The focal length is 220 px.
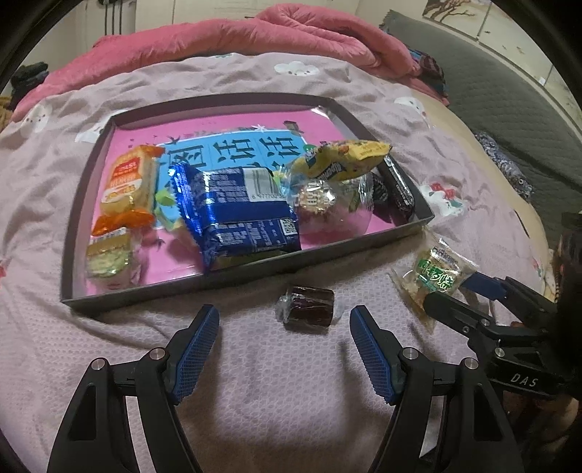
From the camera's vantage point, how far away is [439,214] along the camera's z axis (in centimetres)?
22.3

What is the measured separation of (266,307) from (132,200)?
116mm

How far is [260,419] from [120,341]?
9.6cm

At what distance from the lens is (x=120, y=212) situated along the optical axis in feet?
0.390

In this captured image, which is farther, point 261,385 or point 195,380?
point 261,385

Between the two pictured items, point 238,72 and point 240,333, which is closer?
point 240,333

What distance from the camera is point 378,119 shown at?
276 millimetres

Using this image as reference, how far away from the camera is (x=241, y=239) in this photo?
0.362 feet

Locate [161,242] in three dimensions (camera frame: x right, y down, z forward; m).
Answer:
(-0.090, -0.005, 0.144)

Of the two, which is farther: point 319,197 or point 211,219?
point 319,197

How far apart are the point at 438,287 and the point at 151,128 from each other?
33.3cm

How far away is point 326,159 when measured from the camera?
148 mm

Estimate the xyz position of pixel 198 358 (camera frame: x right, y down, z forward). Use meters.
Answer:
(-0.038, 0.047, 0.083)

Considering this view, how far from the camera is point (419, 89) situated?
0.866 meters

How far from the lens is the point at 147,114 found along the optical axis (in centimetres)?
19.5

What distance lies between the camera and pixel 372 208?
165 mm

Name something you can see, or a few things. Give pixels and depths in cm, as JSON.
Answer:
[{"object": "bed", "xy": [254, 382], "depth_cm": 11.5}, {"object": "foil-wrapped sweet", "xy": [316, 198], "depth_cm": 15.1}, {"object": "small dark wrapped candy", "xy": [309, 307], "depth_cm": 13.1}]
